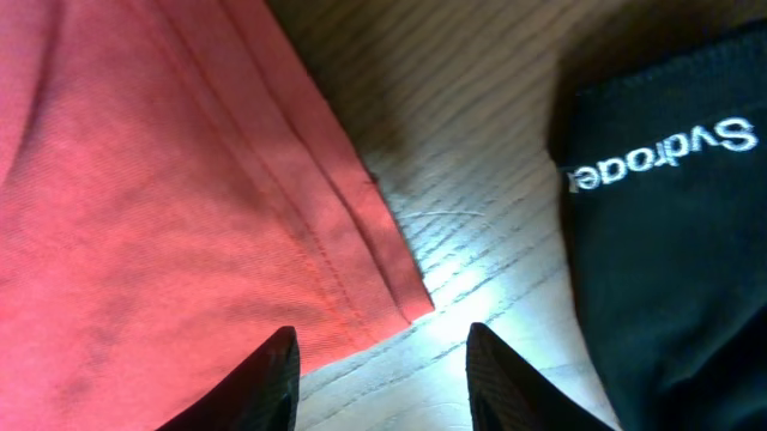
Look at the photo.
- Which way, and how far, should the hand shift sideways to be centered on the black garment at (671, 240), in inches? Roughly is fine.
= right 3
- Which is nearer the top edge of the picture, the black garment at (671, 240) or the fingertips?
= the black garment at (671, 240)
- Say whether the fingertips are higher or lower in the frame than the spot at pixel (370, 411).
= higher
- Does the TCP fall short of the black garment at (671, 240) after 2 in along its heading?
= no
